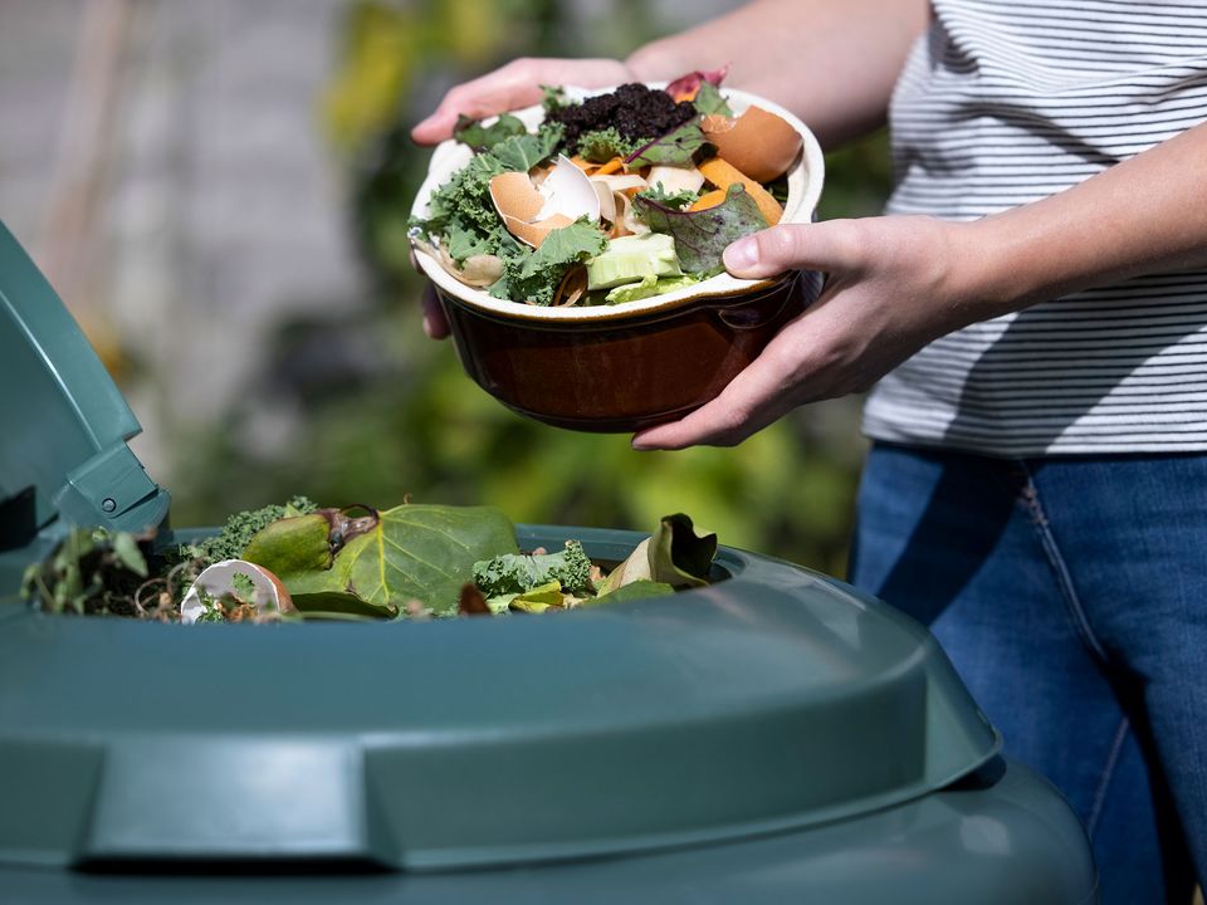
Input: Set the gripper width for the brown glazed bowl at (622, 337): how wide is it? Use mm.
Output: For the brown glazed bowl at (622, 337), the width is 183 mm.
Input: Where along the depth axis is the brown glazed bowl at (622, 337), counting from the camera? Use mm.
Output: From the lens, the brown glazed bowl at (622, 337) is about 1101 mm away.
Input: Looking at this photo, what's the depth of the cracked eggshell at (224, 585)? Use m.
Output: The depth of the cracked eggshell at (224, 585) is 1.060 m.
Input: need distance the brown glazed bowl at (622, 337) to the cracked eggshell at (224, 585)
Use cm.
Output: Between the brown glazed bowl at (622, 337) and the cracked eggshell at (224, 585), the distance is 22.8 cm.
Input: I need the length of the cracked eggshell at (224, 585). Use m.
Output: Judging from the image, the cracked eggshell at (224, 585) is about 0.046 m long.
